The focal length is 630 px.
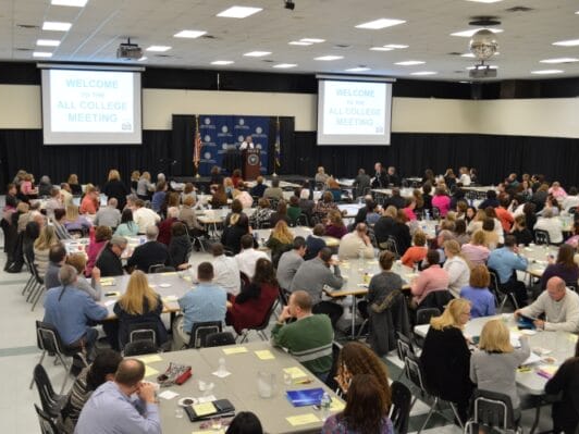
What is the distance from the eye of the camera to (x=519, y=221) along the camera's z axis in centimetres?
1099

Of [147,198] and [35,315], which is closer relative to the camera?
[35,315]

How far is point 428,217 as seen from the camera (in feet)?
44.9

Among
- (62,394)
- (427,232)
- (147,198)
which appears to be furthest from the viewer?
(147,198)

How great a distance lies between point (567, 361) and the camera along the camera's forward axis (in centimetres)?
503

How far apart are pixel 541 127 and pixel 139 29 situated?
53.4ft

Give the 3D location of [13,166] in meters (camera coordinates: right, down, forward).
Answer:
(-9.02, -1.64, 20.36)

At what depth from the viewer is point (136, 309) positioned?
6.38 meters

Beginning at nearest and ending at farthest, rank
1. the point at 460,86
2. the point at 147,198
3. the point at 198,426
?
the point at 198,426
the point at 147,198
the point at 460,86

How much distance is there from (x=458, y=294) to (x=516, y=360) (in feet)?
9.45

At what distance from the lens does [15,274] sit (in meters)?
11.6

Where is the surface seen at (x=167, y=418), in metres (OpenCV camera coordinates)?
(-0.85, 1.40, 4.35)

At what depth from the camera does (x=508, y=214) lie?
485 inches

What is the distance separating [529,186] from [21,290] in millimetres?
13910

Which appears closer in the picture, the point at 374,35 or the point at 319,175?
the point at 374,35

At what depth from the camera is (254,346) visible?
5766mm

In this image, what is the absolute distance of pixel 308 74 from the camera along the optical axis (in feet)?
76.1

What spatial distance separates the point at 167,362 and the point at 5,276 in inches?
289

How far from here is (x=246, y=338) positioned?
321 inches

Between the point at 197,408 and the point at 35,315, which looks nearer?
the point at 197,408

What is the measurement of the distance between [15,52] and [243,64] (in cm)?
661

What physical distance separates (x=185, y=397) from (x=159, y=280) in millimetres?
3675

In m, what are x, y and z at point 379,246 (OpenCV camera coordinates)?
(1.63, 0.53, 11.38)
